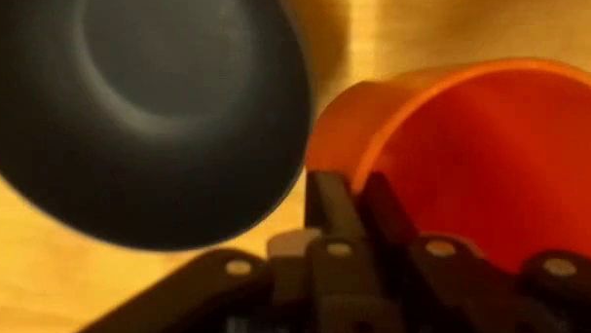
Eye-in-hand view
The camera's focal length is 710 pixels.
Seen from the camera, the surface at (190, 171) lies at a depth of 0.364 m.
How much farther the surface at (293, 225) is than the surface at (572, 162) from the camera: 0.178 m.
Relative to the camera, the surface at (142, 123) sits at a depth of 0.373 m.
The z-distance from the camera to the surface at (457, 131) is 0.253 m.
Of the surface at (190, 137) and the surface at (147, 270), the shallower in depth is the surface at (190, 137).
